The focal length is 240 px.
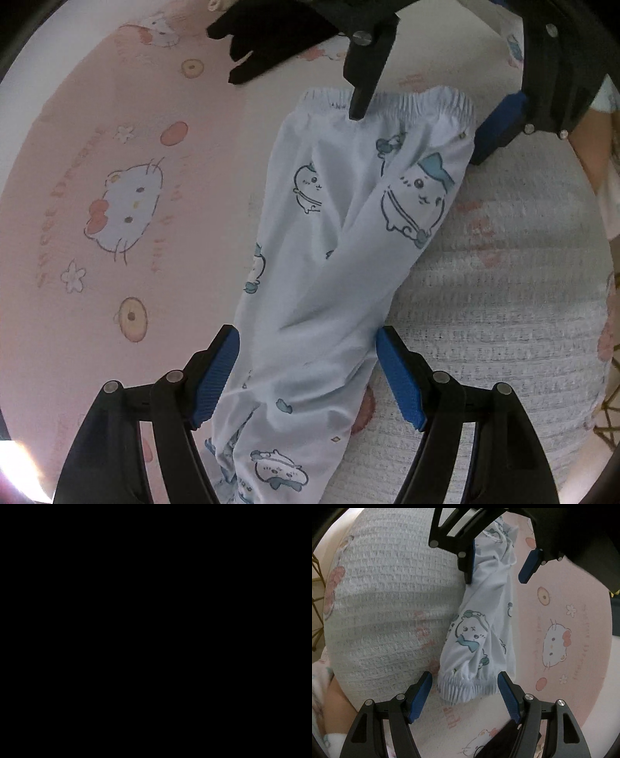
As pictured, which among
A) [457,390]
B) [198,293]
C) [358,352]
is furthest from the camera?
[198,293]

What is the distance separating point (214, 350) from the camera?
0.291ft

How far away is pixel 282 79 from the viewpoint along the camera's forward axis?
239 millimetres

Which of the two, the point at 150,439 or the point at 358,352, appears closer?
the point at 358,352

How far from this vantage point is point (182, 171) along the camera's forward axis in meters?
0.334

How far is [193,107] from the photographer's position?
0.374m

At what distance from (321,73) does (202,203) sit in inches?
8.31

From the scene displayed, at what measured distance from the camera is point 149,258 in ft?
0.995

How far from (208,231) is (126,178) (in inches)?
10.29

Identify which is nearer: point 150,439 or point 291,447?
point 291,447

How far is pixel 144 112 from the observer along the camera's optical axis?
13.35 inches

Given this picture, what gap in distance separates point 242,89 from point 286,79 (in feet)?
0.379

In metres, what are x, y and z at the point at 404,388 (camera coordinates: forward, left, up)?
(0.077, -0.037, -0.048)

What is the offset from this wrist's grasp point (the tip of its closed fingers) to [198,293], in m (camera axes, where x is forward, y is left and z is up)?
(0.110, 0.119, 0.002)

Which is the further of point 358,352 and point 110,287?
point 110,287

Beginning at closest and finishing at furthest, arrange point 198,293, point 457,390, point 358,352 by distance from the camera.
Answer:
point 457,390 → point 358,352 → point 198,293

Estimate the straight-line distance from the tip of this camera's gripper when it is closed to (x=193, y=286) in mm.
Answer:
176

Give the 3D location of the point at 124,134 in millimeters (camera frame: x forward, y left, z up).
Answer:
(318, 368, 257)

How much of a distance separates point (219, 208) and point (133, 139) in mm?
318

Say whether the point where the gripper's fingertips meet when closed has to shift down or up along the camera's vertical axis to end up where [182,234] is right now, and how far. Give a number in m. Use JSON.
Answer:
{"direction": "up", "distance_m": 0.072}

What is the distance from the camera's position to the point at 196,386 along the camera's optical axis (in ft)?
0.224

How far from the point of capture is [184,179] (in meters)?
0.322

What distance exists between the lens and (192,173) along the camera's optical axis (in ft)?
1.021

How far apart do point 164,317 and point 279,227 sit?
0.216 m

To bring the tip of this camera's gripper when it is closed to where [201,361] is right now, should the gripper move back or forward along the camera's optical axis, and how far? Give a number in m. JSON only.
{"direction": "back", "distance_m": 0.049}

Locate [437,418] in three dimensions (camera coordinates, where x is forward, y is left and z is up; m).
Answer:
(0.052, -0.038, -0.046)

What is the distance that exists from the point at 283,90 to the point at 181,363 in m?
0.349
